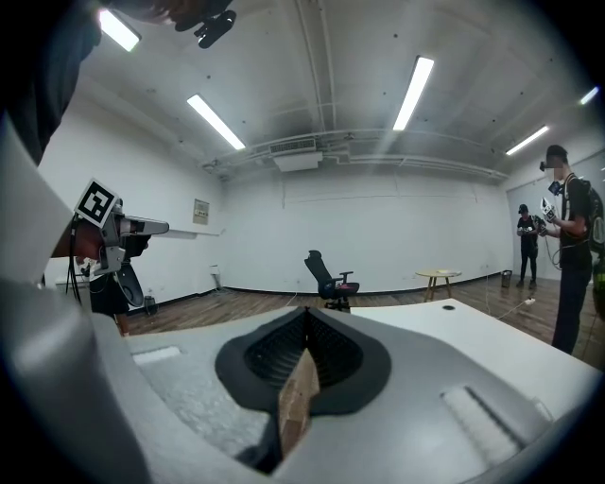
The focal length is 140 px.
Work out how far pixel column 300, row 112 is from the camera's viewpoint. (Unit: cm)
The camera is 180.3 centimetres from pixel column 300, row 112.
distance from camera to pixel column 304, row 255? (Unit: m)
It's roughly 2.820 metres from the lens.
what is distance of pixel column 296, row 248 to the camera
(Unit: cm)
Close to 285.3 centimetres.
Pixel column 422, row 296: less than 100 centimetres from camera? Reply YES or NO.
NO.
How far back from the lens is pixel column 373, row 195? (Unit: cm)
Roughly 261.3 centimetres.
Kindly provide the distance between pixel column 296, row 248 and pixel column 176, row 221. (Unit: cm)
The distance is about 231.8 centimetres.
